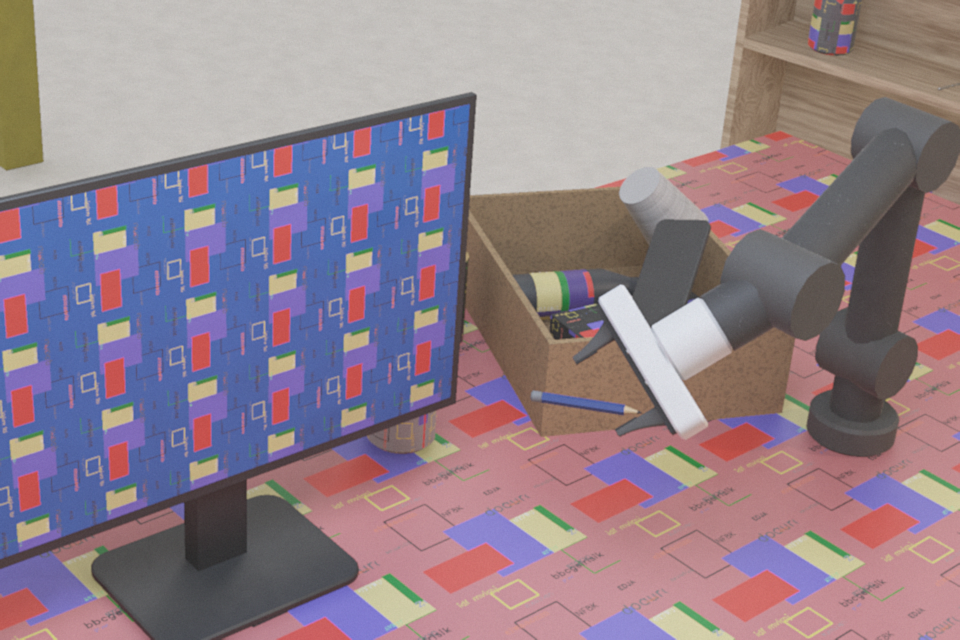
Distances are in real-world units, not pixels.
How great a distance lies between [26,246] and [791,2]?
1.951m

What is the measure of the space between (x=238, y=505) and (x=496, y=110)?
366.1 cm

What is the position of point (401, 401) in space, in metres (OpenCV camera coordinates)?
(-0.079, 0.082, 1.653)

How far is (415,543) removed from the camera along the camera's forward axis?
1662 mm

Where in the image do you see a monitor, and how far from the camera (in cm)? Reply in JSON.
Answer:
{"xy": [225, 351], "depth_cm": 147.8}

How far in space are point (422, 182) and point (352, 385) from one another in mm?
212

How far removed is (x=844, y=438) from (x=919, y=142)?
0.361 meters

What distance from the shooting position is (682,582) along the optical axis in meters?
1.634

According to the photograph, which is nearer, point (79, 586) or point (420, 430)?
point (79, 586)

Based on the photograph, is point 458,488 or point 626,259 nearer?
point 458,488

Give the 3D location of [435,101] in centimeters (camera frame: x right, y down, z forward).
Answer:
(-4.1, -20.2, 152.3)

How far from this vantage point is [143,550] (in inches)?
63.24

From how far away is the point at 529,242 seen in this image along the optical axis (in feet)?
7.187

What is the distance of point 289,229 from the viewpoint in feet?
4.816

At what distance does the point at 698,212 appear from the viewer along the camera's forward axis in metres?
2.084

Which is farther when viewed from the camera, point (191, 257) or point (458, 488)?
point (458, 488)

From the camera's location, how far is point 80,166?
14.910ft

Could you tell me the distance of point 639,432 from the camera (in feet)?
6.164
